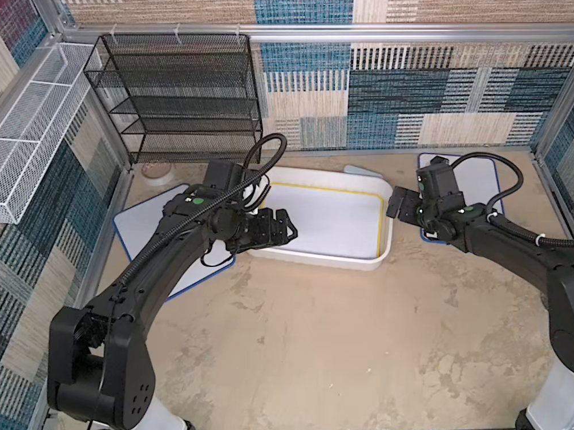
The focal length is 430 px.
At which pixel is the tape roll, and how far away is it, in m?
(157, 173), 1.185 m
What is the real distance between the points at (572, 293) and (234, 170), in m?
0.50
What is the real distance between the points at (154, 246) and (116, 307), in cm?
10.0
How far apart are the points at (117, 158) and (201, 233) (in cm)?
77.8
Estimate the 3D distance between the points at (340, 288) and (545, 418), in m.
0.46
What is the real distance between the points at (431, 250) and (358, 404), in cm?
39.2
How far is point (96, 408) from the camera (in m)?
0.45
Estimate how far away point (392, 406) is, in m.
0.82
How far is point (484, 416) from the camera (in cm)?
80.4
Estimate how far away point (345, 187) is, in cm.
113.1
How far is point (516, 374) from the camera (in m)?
0.86
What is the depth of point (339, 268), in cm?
97.9
